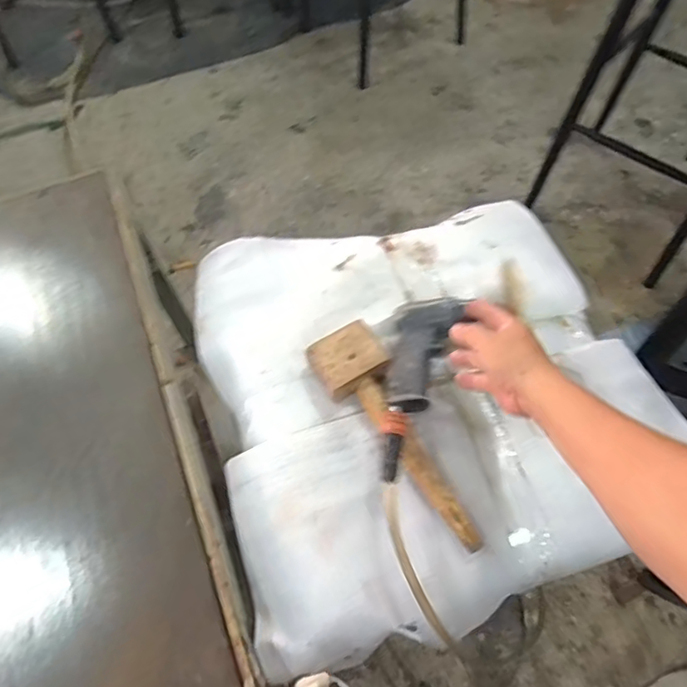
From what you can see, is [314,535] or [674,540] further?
[314,535]

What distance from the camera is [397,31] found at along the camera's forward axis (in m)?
2.057

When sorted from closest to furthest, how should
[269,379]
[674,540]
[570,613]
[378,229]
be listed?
[674,540], [269,379], [570,613], [378,229]

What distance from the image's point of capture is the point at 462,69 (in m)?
2.130

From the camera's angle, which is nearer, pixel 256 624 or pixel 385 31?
pixel 256 624

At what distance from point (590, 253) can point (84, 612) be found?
1571 millimetres

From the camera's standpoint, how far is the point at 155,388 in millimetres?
674

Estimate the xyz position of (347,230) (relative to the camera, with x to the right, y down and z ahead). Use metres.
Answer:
(0.012, -0.360, 1.754)

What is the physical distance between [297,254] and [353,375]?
0.229 m

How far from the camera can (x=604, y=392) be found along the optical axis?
2.133 ft

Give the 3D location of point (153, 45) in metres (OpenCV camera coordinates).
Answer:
(-0.759, -1.191, 2.191)

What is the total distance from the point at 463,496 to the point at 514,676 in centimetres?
74.9

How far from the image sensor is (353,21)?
6.686ft

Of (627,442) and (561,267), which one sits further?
(561,267)

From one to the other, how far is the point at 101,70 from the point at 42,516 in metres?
2.126

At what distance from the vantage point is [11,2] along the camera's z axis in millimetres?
2149

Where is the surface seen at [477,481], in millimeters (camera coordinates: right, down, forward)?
(148, 152, 603)

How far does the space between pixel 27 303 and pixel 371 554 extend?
553 millimetres

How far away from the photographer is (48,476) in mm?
620

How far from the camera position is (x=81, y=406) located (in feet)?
2.178

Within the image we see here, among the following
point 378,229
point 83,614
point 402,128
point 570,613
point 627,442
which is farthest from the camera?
point 402,128

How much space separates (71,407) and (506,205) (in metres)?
0.671

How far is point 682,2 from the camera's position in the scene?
82.90 inches
